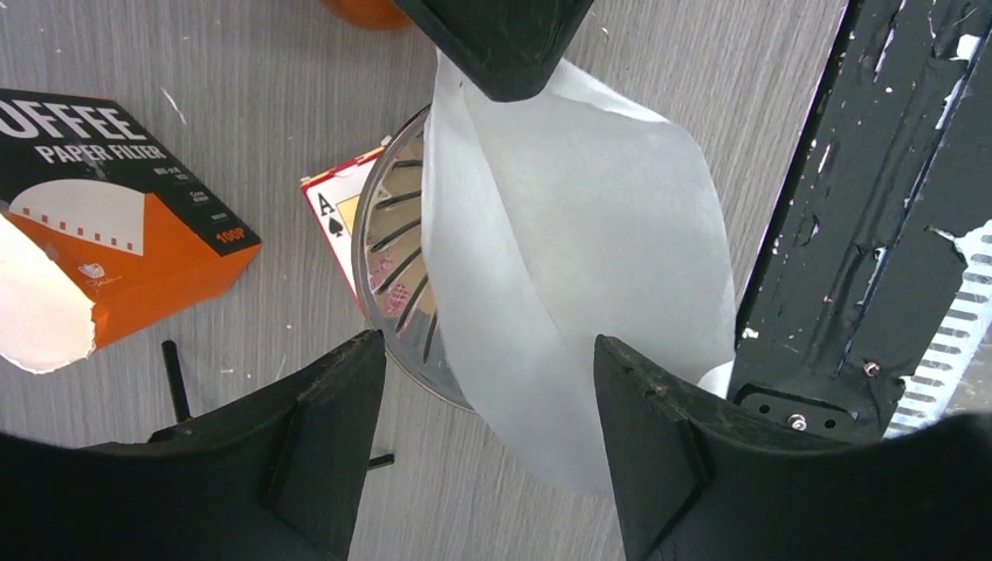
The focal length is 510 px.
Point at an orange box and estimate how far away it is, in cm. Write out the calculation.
Position in the image: (111, 207)
Opposite edges: (42, 94), (184, 308)
Size in pixels = √((184 − 42)² + (308 − 94)²) = 257 px
Real size ≈ 13.8 cm
Depth = focal length × real size / size in pixels = 510 × 13.8 / 257 = 27.4 cm
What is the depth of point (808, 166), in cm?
27.7
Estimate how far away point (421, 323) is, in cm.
16.9
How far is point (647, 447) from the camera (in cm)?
9.7
